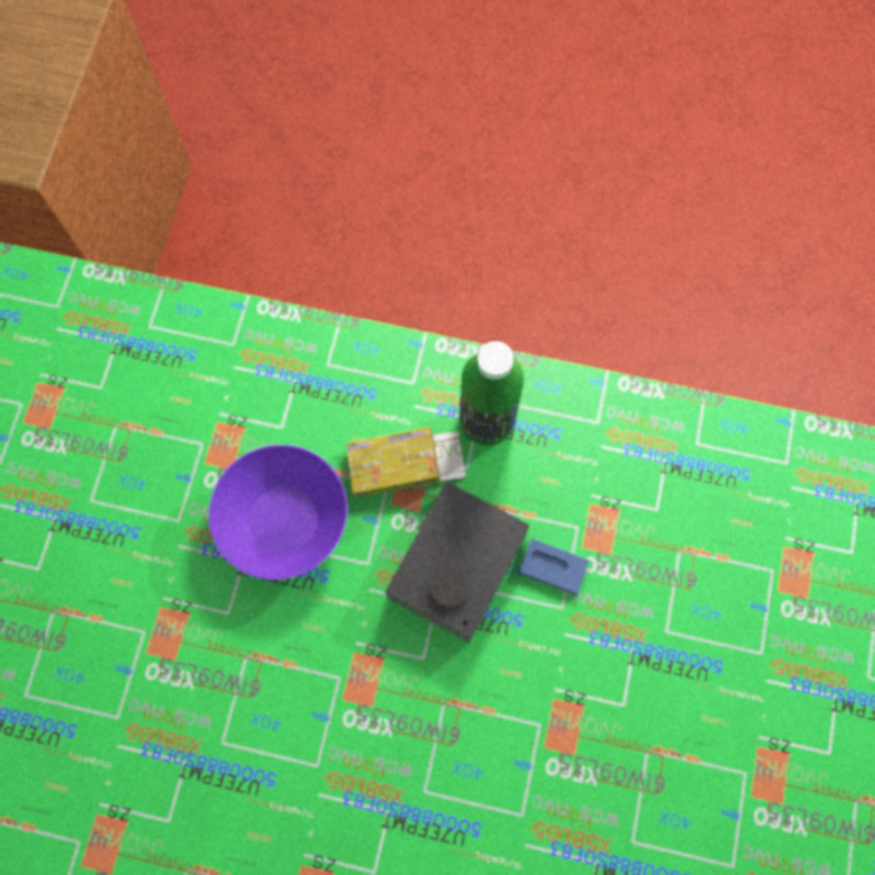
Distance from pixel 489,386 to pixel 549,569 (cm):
20.2
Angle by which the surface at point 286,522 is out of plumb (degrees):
90
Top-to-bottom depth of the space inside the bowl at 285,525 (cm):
3.8
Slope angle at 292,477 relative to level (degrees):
46
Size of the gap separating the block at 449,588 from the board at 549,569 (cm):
0.6
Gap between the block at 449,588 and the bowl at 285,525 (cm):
6.1
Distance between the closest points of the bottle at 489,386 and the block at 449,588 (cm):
5.9
